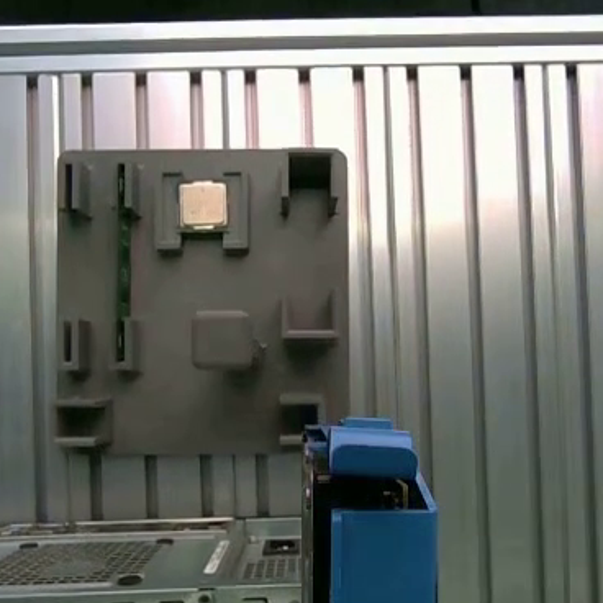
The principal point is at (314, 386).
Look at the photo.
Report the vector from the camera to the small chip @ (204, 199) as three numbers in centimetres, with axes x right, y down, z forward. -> (-7.6, -12.9, 44.6)
